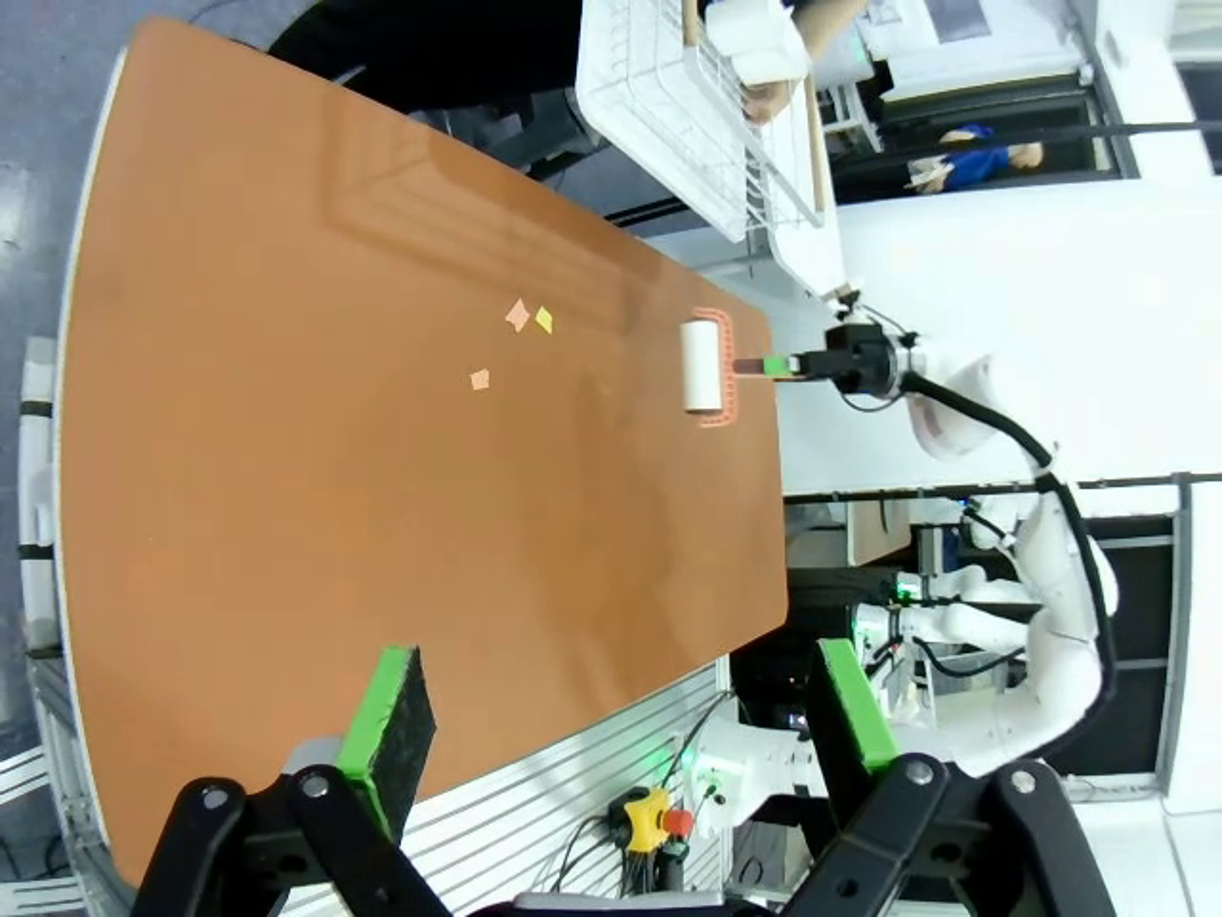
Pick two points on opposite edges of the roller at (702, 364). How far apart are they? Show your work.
True span ~ 10.6 cm
Edges: (702, 319), (702, 413)
Span in pixels = 413 - 319 = 94 px
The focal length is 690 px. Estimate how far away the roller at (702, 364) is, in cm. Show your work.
Depth = focal length * true span / span in pixels = 690 * 10.6 / 94 = 77.8 cm
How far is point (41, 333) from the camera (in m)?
0.939
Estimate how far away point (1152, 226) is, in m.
1.659
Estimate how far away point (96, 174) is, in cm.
30.6
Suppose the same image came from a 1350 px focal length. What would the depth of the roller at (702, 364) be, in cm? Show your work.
Depth = focal length * true span / span in pixels = 1350 * 10.6 / 94 = 152.2 cm
